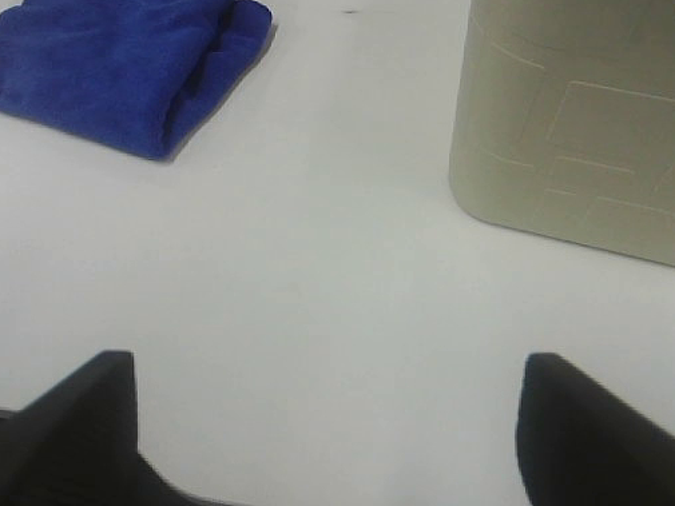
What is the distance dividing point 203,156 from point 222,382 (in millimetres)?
148

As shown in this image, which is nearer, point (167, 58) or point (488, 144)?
point (488, 144)

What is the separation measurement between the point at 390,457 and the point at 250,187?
176 mm

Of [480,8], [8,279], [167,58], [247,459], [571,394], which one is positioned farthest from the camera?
[167,58]

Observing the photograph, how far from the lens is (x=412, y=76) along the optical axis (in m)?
0.45

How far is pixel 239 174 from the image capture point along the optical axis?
40.6cm

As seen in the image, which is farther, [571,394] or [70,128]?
[70,128]

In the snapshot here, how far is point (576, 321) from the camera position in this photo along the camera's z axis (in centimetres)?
35.9

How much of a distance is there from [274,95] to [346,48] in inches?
2.63

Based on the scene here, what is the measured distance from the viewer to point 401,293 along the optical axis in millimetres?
366

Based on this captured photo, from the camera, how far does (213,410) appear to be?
1.084ft

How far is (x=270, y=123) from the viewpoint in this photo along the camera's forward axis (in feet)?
1.41

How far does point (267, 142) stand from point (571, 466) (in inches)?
13.54

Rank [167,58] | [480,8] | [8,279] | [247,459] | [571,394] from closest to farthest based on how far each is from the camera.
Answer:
[571,394] < [480,8] < [247,459] < [8,279] < [167,58]

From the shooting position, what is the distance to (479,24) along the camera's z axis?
27.5 cm

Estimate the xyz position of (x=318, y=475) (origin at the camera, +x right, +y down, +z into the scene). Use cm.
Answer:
(-0.9, 10.3, 31.6)

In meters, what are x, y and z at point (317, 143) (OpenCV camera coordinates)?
(-0.013, -0.070, 0.421)

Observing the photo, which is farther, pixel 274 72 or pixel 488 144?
pixel 274 72

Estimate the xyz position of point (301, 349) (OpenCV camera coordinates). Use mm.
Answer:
(-19, 50, 348)

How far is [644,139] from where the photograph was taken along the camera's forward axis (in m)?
0.29

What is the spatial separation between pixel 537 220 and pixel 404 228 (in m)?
0.07

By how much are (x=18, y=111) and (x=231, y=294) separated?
192 millimetres

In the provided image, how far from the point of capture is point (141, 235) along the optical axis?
0.38 meters
